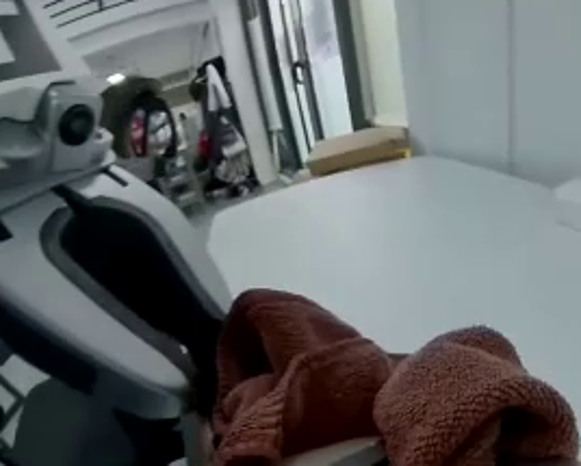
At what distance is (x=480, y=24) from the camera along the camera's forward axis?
0.577 m

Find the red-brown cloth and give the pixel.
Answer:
[369, 380]

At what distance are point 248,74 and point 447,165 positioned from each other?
11.940 feet

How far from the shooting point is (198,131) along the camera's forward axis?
4031 millimetres

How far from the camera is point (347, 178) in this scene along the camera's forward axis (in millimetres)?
815

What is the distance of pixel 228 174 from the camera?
393.3 cm

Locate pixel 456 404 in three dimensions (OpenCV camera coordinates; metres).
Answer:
(0.038, 0.043, 0.067)

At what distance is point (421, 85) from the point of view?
821 mm

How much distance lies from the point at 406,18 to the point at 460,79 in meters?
0.255

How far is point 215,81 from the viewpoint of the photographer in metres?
3.761

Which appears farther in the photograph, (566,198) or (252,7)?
(252,7)

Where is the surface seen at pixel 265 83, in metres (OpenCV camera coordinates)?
(-0.336, -1.611, 3.653)

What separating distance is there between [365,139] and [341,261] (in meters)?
0.636

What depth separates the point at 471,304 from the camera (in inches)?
10.59

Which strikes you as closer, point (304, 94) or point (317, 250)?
point (317, 250)

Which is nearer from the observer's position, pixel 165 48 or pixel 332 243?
pixel 332 243

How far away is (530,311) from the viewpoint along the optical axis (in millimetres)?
230

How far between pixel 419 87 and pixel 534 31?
15.22 inches
